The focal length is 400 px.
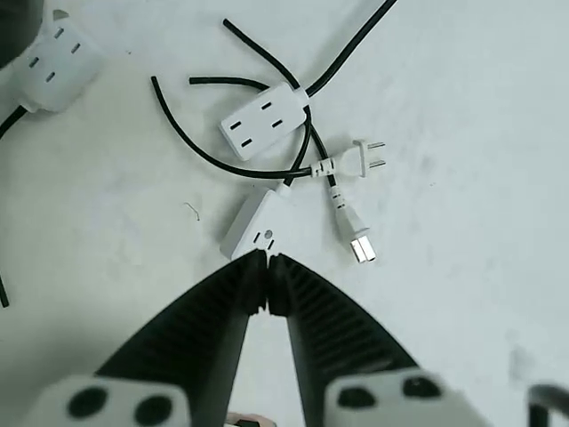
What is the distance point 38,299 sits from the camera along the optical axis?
251 millimetres

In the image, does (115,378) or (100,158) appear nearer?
(115,378)

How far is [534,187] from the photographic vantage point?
0.28m

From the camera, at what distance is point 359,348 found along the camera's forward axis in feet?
0.29

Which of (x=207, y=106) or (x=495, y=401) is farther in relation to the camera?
(x=495, y=401)

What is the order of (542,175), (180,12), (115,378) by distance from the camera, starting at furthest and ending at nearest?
(542,175) → (180,12) → (115,378)

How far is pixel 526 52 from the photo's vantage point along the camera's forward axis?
271mm

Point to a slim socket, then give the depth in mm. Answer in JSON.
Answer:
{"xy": [256, 224], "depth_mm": 234}

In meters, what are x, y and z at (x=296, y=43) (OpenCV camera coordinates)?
(0.001, -0.109, 0.256)

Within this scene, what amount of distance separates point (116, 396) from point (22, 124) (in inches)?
9.17

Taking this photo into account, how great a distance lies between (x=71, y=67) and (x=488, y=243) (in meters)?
0.29

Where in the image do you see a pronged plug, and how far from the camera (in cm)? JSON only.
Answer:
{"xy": [355, 160], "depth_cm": 25.0}

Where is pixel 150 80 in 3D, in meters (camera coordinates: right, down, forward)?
(-0.089, -0.083, 0.249)

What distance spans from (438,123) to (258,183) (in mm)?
127

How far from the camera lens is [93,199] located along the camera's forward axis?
250mm

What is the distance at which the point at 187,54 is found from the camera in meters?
0.25

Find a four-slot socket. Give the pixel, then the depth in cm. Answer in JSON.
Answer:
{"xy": [262, 121], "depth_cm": 23.6}

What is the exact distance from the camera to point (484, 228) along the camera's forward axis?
0.903 feet

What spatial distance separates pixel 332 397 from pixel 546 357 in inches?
11.08

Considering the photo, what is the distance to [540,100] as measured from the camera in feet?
0.90
